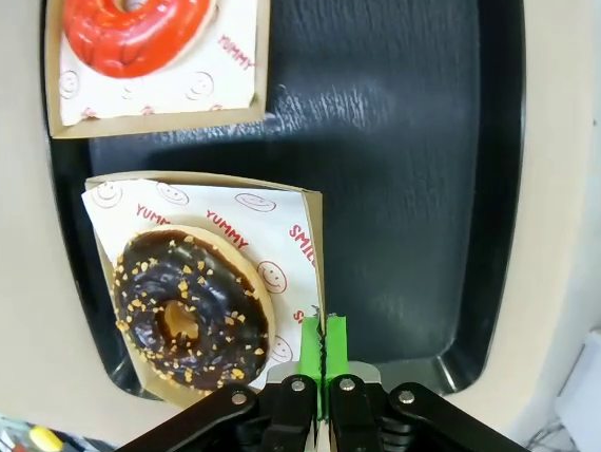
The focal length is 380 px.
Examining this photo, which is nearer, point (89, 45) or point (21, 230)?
point (89, 45)

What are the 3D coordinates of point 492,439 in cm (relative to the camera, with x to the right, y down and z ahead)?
(4.6, 5.1, 7.3)

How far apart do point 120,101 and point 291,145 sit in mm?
106

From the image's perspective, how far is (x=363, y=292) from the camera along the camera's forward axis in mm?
253

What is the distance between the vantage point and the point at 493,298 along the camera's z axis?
230 millimetres

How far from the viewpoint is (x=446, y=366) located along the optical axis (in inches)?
10.52

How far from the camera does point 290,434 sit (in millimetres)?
81

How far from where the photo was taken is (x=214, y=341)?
16.5 centimetres

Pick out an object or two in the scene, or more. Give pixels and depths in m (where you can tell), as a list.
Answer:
- dark chocolate donut (190,307)
- red donut (137,6): 0.174 m

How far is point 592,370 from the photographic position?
122.3 cm

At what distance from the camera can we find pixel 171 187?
6.13 inches

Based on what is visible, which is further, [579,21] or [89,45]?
[579,21]

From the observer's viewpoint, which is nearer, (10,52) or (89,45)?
(89,45)

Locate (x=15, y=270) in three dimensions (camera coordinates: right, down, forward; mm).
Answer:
(-246, 36, 263)

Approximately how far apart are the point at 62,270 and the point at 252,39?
0.727ft

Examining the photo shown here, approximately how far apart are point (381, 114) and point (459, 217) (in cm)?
8.4

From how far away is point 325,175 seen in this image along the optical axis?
22.8 centimetres

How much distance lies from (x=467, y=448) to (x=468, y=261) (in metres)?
0.19
